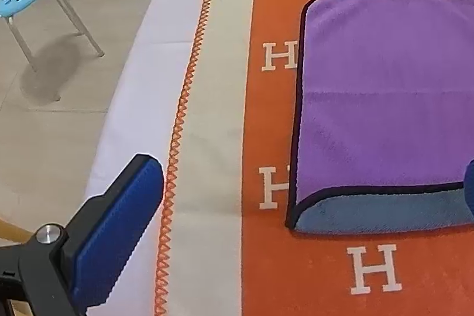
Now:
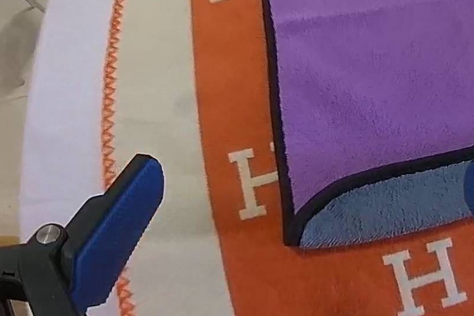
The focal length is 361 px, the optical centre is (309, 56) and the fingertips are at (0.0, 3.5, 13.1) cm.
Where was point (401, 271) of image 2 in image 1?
[358, 260]
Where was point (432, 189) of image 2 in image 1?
[386, 207]
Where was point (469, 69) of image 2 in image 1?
[428, 140]
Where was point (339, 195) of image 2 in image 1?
[324, 198]
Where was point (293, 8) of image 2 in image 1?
[316, 84]
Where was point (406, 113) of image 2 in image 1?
[377, 160]
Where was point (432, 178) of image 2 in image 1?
[387, 200]
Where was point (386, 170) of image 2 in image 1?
[358, 189]
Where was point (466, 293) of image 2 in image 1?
[401, 285]
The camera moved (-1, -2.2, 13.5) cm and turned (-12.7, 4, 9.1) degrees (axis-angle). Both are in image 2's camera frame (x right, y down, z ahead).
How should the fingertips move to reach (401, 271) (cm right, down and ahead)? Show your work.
In image 1: (358, 260)
Lens distortion: large, but it mostly cancels out here
With the camera's turn undone = (358, 260) rotated by (12.7, -4, -9.1) degrees = (352, 157)
Disparity in y = 157 - 271 = -114 px
Pixels from centre = 157 - 56 = 101 px
Depth = (focal length * move down - pixels from centre * move ahead) / disparity = (361 * (-2.2) - 101 * 13.5) / (-114) = (-794.2 - 1363.5) / (-114) = -2157.7 / (-114) = 18.9 cm
Right of the camera ~ 5.6 cm
Down from the camera ~ 13.2 cm
From the fingertips = (right, down, depth) - fingertips = (5.6, 13.2, 18.9) - (0.0, 3.5, 13.1) = (5.6, 9.7, 5.8) cm
Between the fingers? no
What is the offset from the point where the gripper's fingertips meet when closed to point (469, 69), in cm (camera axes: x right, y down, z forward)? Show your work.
In image 1: (428, 140)
Lens distortion: large, but it mostly cancels out here
With the camera's turn undone = (428, 140) rotated by (12.7, -4, -9.1) degrees = (404, 41)
Disparity in x = 404 - 469 = -65 px
Pixels from centre = 404 - 309 = 95 px
Depth = (focal length * move right - pixels from centre * move ahead) / disparity = (361 * (-1) - 95 * 13.5) / (-65) = (-361 - 1282.5) / (-65) = -1643.5 / (-65) = 25.3 cm
Right of the camera ~ 12.0 cm
Down from the camera ~ 1.0 cm
From the fingertips = (right, down, depth) - fingertips = (12.0, 1.0, 25.3) - (0.0, 3.5, 13.1) = (12.0, -2.5, 12.2) cm
Between the fingers? no
